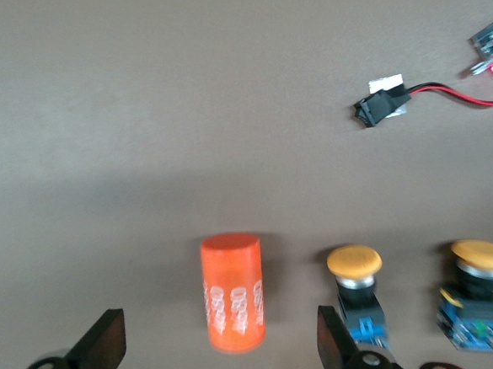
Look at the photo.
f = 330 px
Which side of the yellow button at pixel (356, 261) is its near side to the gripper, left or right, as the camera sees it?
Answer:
left
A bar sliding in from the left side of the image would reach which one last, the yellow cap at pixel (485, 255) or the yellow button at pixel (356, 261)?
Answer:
the yellow cap
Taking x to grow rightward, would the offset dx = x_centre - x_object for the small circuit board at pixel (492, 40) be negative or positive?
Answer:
negative
